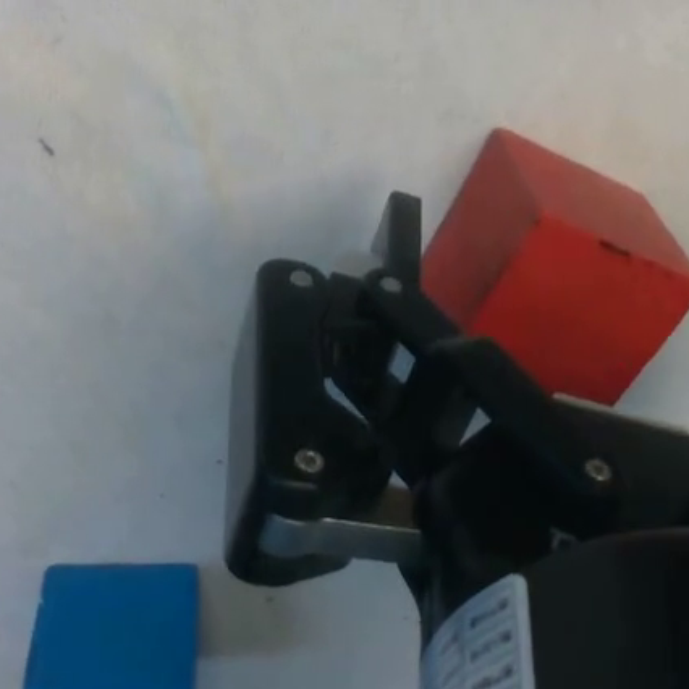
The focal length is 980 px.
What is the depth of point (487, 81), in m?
0.25
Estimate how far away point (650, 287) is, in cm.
22.4
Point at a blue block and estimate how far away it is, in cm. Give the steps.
Pixel: (112, 655)
Endpoints: (26, 670), (194, 670)
Size in pixels = 194 - 26 = 168 px
Real size ≈ 4.9 cm
Distance = focal length × real size / size in pixels = 980 × 4.9 / 168 = 28.6 cm
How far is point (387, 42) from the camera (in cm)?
23.7
